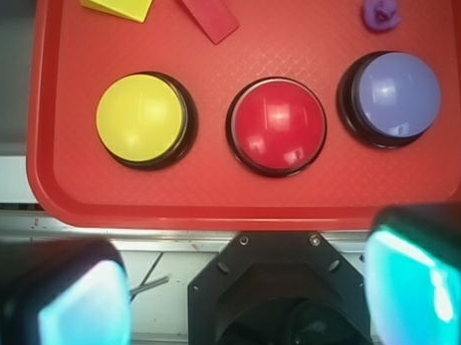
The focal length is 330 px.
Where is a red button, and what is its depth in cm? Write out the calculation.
Pixel: (276, 124)
Opposite edges: (277, 78), (277, 176)
Span in pixels = 176 - 78 = 98 px
True span: about 8.0 cm
Distance from the camera = focal length * true span / span in pixels = 330 * 8.0 / 98 = 26.9 cm
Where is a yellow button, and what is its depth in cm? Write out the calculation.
Pixel: (140, 117)
Opposite edges: (97, 129), (183, 107)
Span in pixels = sqrt((183 - 97)^2 + (129 - 107)^2) = 89 px
True span: about 7.1 cm
Distance from the camera = focal length * true span / span in pixels = 330 * 7.1 / 89 = 26.3 cm
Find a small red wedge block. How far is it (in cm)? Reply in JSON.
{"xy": [206, 7], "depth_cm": 28.6}
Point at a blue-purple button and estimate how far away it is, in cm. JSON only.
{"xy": [393, 93], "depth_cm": 25.8}
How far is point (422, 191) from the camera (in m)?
0.29
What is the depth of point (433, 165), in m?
0.29
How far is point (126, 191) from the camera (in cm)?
28.7
